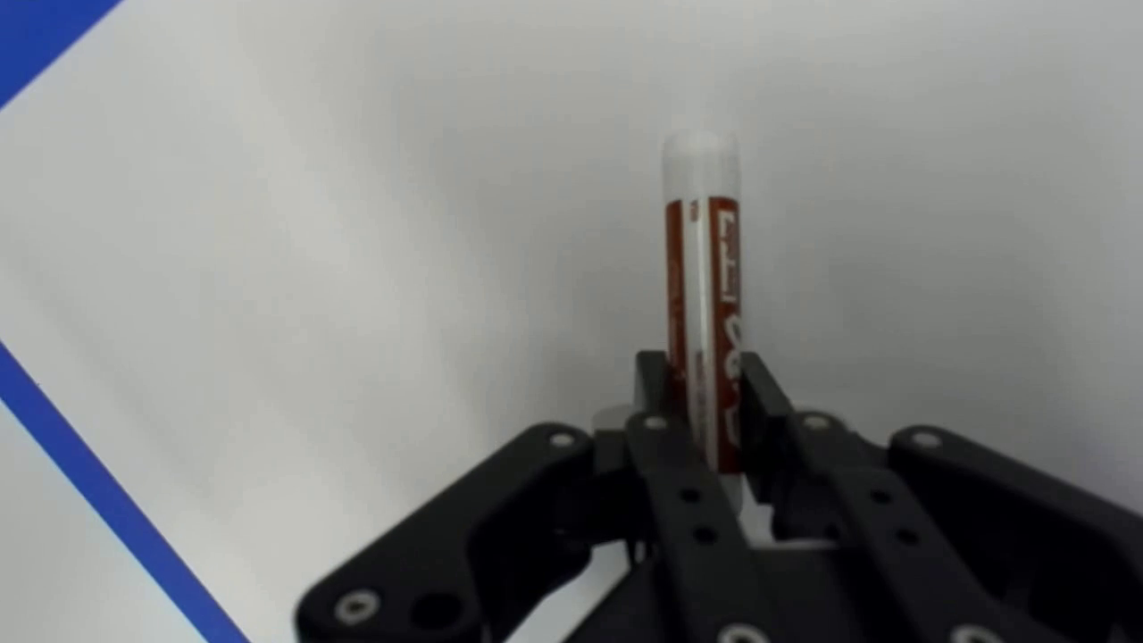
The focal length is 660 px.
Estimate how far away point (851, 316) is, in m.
0.18
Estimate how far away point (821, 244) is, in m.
0.17
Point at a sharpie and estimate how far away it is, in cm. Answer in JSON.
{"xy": [702, 250], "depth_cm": 15.0}
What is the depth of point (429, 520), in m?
0.10
